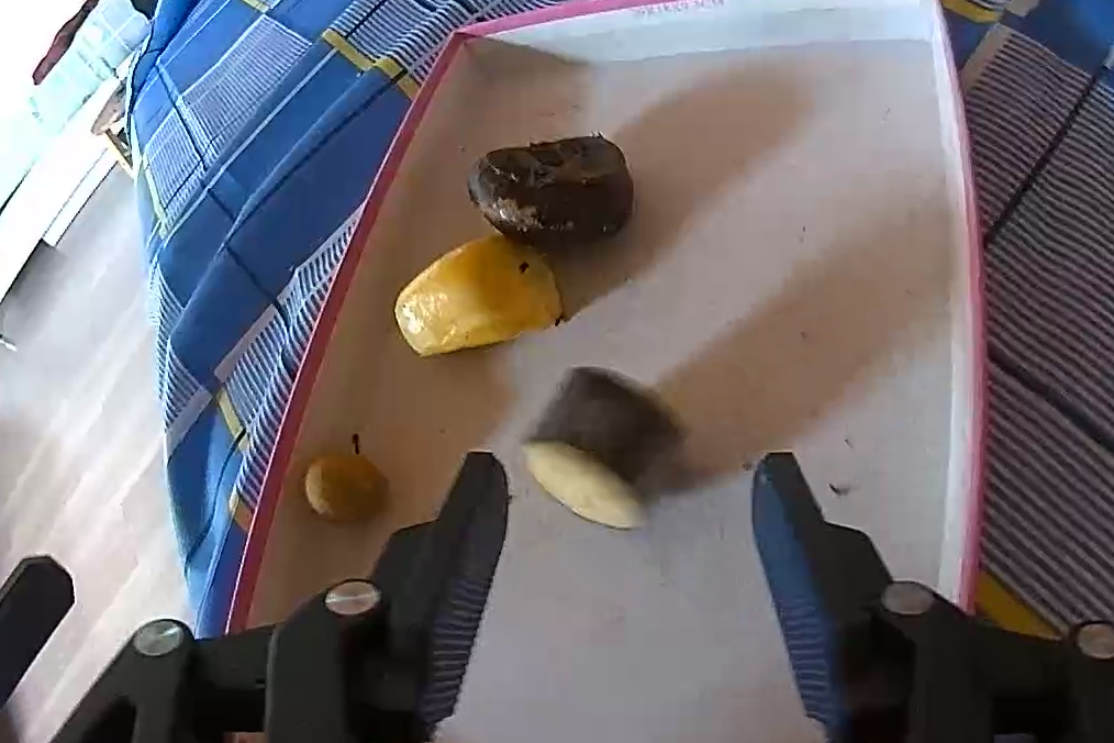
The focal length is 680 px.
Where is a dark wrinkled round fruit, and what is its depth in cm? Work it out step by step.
Position in the image: (547, 192)
Edge pixels: (477, 206), (632, 182)
Size in the image = √((632 - 477)² + (206 - 182)²) = 157 px
True size ≈ 4.6 cm
Distance = focal length × true size / size in the image = 680 × 4.6 / 157 = 19.9 cm
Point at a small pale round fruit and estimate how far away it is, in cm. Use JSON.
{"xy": [346, 490], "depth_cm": 18.0}
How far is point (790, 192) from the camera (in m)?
0.198
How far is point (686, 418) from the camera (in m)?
0.176
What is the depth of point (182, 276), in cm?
30.0
